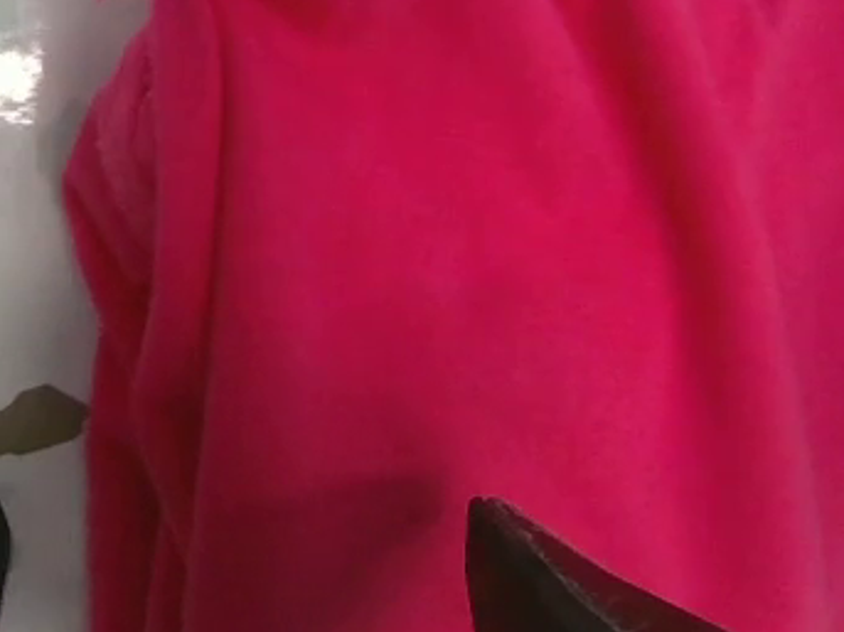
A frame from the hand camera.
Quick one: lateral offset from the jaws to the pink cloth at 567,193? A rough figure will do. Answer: Right 6 centimetres.
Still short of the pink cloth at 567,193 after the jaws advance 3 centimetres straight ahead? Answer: Yes.
